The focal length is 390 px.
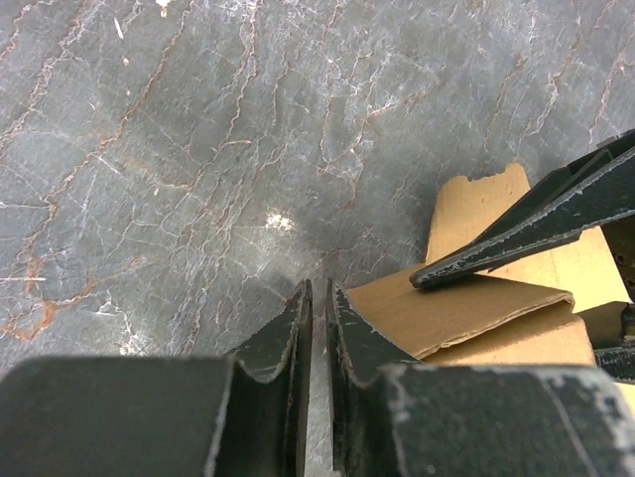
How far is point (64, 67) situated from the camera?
14.9 centimetres

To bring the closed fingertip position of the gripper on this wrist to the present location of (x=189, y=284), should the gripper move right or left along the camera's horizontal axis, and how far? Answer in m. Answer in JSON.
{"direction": "left", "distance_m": 0.054}

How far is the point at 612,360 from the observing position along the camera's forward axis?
4.30 inches

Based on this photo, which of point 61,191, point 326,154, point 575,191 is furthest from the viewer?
point 326,154

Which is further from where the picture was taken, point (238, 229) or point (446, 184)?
point (446, 184)

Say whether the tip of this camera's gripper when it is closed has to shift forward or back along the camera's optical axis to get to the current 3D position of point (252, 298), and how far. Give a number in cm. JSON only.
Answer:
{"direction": "forward", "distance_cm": 2.1}

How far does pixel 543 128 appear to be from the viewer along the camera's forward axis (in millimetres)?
228

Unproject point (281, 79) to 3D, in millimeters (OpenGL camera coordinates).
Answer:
(-19, 73, -177)

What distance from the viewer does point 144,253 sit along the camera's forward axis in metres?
0.16

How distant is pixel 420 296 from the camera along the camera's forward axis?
0.14m

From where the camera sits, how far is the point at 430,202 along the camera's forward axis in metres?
0.20

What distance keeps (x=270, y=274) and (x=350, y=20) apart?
0.13m

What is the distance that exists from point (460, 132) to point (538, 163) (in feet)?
0.18

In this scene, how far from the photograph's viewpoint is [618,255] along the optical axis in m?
0.15

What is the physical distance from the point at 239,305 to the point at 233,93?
0.09 meters

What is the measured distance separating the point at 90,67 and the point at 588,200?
0.591ft

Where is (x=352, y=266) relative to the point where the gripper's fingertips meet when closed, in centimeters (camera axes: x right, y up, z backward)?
(1.6, 0.6, -3.6)

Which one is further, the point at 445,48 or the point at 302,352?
the point at 445,48

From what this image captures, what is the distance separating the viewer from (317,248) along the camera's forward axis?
180 millimetres

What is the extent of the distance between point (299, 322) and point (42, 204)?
0.11 meters

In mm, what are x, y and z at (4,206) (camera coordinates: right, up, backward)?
(-117, 12, -141)

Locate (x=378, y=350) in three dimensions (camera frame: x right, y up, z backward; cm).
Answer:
(1.2, -2.4, -8.3)

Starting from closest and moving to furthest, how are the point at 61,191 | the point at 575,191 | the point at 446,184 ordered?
the point at 575,191 < the point at 61,191 < the point at 446,184

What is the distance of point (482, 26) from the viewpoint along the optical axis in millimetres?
215

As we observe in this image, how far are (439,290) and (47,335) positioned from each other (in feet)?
0.48

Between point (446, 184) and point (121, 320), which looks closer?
point (121, 320)

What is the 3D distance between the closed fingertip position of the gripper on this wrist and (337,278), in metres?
0.04
